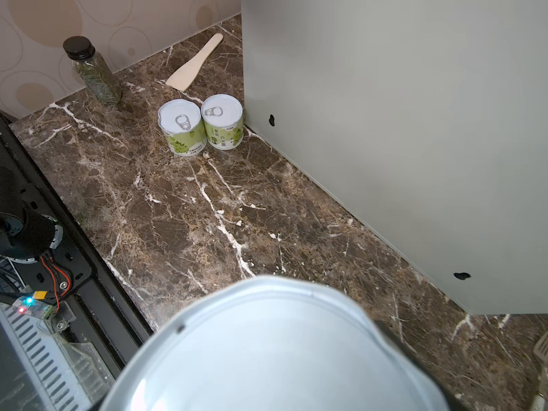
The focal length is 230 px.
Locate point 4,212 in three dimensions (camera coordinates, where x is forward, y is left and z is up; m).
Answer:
(0.267, 0.304, -0.007)

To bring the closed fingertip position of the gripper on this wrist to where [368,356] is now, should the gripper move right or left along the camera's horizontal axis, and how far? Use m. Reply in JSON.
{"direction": "right", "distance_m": 0.028}

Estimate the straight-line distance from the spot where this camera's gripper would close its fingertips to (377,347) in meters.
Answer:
0.039

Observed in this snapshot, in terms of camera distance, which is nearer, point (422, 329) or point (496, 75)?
point (496, 75)

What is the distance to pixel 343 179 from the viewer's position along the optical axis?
0.385 meters

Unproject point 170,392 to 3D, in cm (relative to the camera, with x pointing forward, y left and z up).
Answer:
(8.5, 3.7, -6.3)

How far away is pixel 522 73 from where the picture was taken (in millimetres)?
166

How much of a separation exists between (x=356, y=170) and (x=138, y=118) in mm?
441

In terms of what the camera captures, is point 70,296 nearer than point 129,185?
Yes

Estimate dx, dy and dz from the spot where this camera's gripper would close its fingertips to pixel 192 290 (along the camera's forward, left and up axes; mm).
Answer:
(265, 125, -73)

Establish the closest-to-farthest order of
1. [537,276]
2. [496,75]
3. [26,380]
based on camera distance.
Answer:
[496,75], [537,276], [26,380]

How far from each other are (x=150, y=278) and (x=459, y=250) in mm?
450

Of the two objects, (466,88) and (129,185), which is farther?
(129,185)

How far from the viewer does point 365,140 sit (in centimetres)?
30.3

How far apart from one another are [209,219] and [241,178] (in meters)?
0.094

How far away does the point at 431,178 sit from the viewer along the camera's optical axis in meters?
0.271

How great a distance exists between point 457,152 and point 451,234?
0.396 ft

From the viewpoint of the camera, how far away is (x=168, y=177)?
431 millimetres

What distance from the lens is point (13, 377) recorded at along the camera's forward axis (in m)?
0.301

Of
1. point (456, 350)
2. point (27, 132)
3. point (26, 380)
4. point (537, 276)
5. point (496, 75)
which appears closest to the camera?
point (496, 75)

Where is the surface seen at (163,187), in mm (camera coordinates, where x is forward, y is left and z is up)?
(423, 200, 31)

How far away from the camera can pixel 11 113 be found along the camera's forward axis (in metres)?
0.488

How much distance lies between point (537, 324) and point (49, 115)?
3.154 ft

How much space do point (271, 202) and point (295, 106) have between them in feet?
0.534

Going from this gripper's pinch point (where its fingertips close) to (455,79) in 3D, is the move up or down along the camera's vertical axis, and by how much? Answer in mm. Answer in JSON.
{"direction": "up", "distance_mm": 152}

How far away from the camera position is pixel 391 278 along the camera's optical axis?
392 mm

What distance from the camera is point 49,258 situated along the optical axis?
346mm
